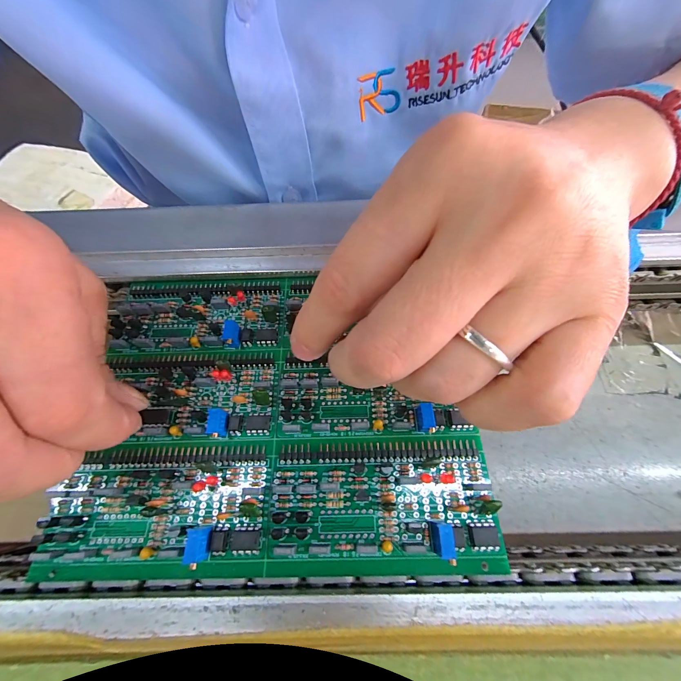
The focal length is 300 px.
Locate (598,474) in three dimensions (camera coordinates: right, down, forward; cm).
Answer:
(17.8, 9.3, 20.6)

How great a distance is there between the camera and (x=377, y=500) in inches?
4.35

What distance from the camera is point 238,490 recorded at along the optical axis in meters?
0.11

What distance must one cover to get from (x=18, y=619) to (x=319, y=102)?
230 mm

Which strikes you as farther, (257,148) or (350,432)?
(257,148)

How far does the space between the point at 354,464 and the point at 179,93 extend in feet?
0.59

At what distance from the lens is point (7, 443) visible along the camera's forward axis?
0.07 meters

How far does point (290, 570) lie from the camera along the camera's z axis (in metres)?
0.10

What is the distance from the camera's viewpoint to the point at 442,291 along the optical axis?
0.06m

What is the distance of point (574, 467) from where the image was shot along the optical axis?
0.21 m

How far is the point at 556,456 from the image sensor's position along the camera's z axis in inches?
8.27

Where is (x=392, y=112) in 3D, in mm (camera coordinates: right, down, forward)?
(28, -121, 158)

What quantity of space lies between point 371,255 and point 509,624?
117 mm

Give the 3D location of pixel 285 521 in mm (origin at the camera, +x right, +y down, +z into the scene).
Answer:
(-20, 66, 109)

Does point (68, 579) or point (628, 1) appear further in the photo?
point (628, 1)

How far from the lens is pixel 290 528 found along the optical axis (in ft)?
0.35

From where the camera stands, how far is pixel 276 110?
14.3cm

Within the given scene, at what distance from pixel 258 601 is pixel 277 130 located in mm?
195

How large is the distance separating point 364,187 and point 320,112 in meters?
0.04

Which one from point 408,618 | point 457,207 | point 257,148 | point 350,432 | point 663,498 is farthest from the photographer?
point 663,498

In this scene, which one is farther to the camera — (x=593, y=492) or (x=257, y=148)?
(x=593, y=492)

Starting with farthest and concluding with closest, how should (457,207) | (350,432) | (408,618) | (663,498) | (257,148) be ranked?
1. (663,498)
2. (257,148)
3. (350,432)
4. (408,618)
5. (457,207)

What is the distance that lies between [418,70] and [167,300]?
0.546ft
